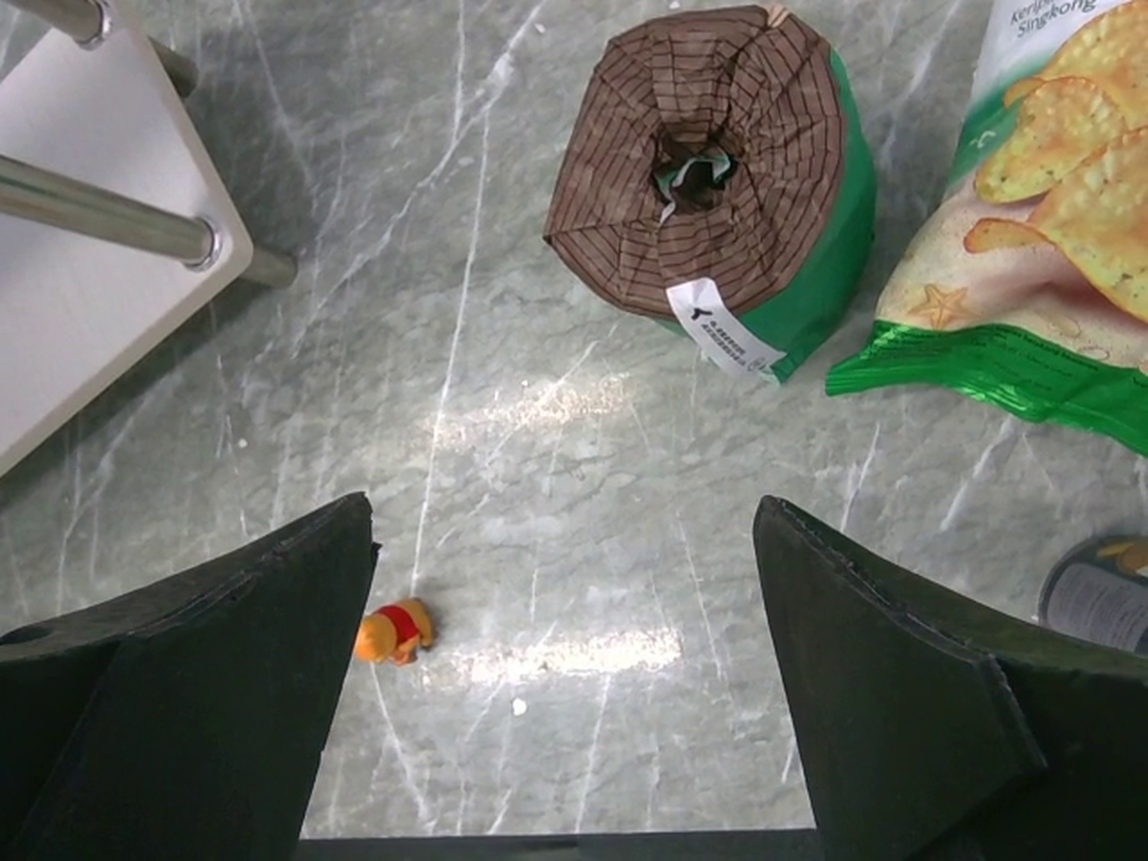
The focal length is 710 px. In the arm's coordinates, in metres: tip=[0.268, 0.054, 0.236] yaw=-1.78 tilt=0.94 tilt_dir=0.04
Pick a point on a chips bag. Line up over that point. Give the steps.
Chips bag: pixel (1014, 304)
Spot straight below the gripper: (723, 473)
Offset right in the image ≈ 0.118 m
Offset up in the image ≈ 0.066 m
Image right, in the arm's axes = (cos(yaw), sin(yaw)) = (cos(-1.78), sin(-1.78)) = (-0.208, -0.978)
Image up, in the arm's axes = (-sin(yaw), cos(yaw)) = (0.978, -0.208)
Move = offset right × image right + offset up × image up = 0.118 × (-0.208, -0.978) + 0.066 × (0.978, -0.208) = (0.040, -0.129) m
New position = tip + move = (0.268, 0.054) + (0.040, -0.129) = (0.308, -0.075) m
Distance to move = √(0.040² + (-0.129)²) = 0.135 m
Lined up to begin with (within 0.02 m)? 0.135 ≥ 0.02, so no
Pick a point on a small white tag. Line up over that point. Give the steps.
Small white tag: pixel (704, 314)
Spot straight below the gripper: (723, 473)
Offset right in the image ≈ 0.009 m (measured in the arm's xy plane; from this camera angle, the point appears left of the landing spot)
Offset up in the image ≈ 0.062 m
Image right, in the arm's axes = (cos(yaw), sin(yaw)) = (cos(-1.78), sin(-1.78)) = (-0.208, -0.978)
Image up, in the arm's axes = (-sin(yaw), cos(yaw)) = (0.978, -0.208)
Move = offset right × image right + offset up × image up = 0.009 × (-0.208, -0.978) + 0.062 × (0.978, -0.208) = (0.059, -0.022) m
New position = tip + move = (0.268, 0.054) + (0.059, -0.022) = (0.327, 0.032) m
Distance to move = √(0.059² + (-0.022)²) = 0.063 m
Lined up to begin with (within 0.02 m)? 0.063 ≥ 0.02, so no
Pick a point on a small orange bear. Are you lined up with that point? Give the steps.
Small orange bear: pixel (400, 626)
Spot straight below the gripper: (723, 473)
Offset right in the image ≈ -0.174 m
Offset up in the image ≈ -0.087 m
Image right, in the arm's axes = (cos(yaw), sin(yaw)) = (cos(-1.78), sin(-1.78)) = (-0.208, -0.978)
Image up, in the arm's axes = (-sin(yaw), cos(yaw)) = (0.978, -0.208)
Move = offset right × image right + offset up × image up = -0.174 × (-0.208, -0.978) + (-0.087) × (0.978, -0.208) = (-0.049, 0.188) m
New position = tip + move = (0.268, 0.054) + (-0.049, 0.188) = (0.219, 0.242) m
Distance to move = √((-0.049)² + 0.188²) = 0.194 m
Lined up (within 0.02 m)? 0.194 ≥ 0.02, so no
